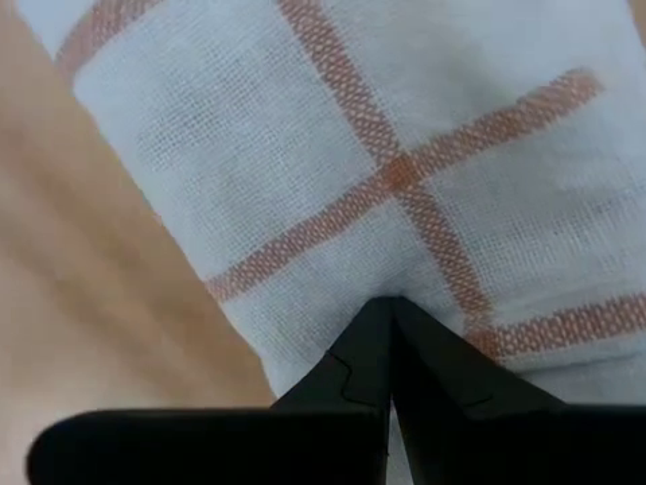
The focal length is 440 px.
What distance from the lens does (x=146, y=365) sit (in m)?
0.123

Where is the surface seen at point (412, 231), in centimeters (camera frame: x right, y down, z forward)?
(2.1, -0.3, 10.0)

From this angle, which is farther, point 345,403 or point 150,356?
point 150,356

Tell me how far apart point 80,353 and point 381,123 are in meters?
0.103

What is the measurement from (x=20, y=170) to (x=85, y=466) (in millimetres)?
106

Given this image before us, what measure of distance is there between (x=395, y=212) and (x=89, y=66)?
0.078 meters

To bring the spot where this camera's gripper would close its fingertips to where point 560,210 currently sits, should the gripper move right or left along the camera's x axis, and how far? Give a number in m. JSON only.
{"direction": "right", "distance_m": 0.033}

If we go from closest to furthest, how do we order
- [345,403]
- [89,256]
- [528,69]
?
1. [345,403]
2. [528,69]
3. [89,256]

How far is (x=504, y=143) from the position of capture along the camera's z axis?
9.1 cm

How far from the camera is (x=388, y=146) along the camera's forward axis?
9.7 centimetres

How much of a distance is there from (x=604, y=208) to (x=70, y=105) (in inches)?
4.99

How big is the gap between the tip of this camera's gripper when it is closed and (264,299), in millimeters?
33

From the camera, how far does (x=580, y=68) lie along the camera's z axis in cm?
8.6

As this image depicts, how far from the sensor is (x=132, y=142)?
0.107 metres

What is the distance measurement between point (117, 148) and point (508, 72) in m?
0.091

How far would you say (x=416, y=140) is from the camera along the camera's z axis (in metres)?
0.096

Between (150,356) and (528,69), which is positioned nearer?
(528,69)

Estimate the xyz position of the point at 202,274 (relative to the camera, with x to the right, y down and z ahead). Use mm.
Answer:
(-30, 8, 111)

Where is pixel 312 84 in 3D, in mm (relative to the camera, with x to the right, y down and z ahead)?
(-2, -35, 98)

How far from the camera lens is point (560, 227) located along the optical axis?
0.298ft

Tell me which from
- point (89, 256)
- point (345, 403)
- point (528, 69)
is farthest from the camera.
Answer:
point (89, 256)

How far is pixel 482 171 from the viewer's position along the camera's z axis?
0.094 meters

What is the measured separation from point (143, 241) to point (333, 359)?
68 mm

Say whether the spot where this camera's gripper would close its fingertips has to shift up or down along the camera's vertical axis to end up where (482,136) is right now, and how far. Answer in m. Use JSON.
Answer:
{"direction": "up", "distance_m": 0.042}

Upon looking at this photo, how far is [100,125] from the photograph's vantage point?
108mm

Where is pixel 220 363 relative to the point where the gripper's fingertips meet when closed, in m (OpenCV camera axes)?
(-0.046, 0.014, 0.012)

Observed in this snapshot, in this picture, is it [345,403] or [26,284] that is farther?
[26,284]
